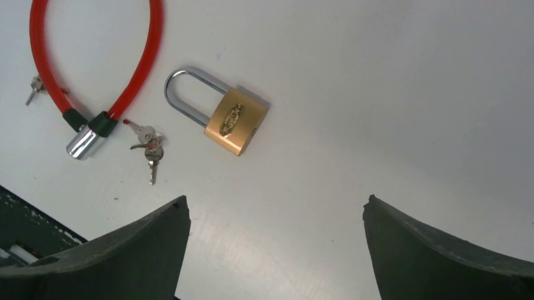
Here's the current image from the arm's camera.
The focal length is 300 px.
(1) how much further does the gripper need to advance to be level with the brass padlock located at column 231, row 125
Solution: 14.5 cm
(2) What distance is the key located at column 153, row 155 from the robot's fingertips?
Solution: 23.4 cm
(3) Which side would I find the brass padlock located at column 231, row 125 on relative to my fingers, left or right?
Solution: Left
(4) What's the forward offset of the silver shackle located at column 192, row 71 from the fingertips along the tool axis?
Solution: 20.8 cm
